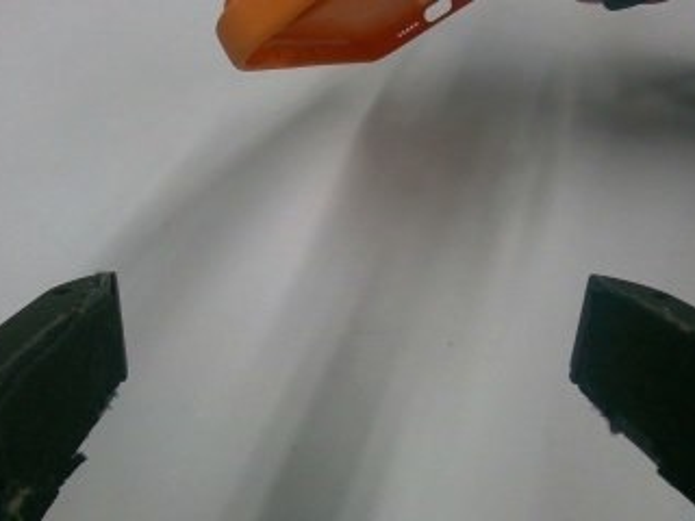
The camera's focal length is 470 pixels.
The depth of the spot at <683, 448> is 0.074 m.
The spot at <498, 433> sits 0.174 m from the camera.
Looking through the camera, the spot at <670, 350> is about 0.075 m away.
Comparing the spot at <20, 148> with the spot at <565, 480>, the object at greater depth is the spot at <20, 148>.
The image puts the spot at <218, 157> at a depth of 0.221 m.
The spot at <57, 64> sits 0.239 m from the camera.
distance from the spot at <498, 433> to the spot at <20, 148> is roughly 0.237 m
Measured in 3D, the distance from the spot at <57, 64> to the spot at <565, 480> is 0.302 m.
